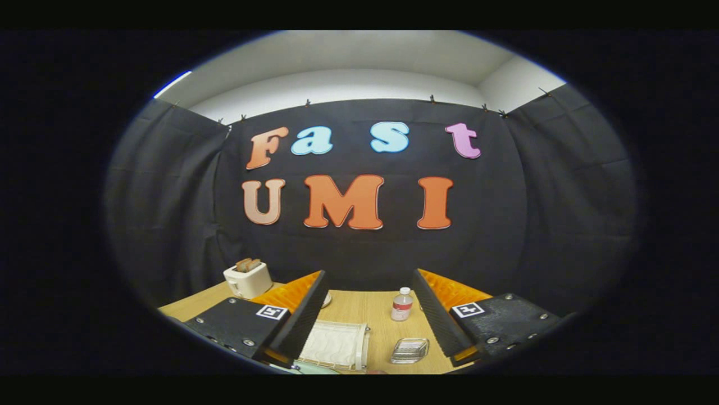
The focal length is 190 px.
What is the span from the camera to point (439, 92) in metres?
0.73

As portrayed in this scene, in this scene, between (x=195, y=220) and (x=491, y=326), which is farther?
(x=195, y=220)

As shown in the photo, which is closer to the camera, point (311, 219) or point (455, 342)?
point (455, 342)

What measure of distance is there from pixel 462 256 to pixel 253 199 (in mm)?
1034

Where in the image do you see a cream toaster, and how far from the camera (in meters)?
(247, 279), 0.593 meters

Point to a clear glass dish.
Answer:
[410, 350]

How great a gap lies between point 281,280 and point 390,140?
826 millimetres

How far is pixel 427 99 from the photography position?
0.75 m

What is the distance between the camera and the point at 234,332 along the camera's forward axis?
64 mm

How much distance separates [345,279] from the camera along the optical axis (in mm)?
813

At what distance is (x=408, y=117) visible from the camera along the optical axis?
2.385 ft

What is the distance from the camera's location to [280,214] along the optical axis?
33.20 inches

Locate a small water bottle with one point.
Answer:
(401, 304)

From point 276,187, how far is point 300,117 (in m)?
0.39

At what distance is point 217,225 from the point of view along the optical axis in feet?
3.00

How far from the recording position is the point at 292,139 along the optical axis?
821 millimetres

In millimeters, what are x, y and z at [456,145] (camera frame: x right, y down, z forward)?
(473, -387, 698)

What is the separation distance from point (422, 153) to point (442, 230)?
0.34 metres

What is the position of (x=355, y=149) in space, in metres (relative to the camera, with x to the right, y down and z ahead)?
(0.011, -0.346, 0.773)

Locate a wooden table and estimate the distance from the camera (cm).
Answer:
[359, 315], 63.8 cm

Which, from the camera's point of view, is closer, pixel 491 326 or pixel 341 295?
pixel 491 326
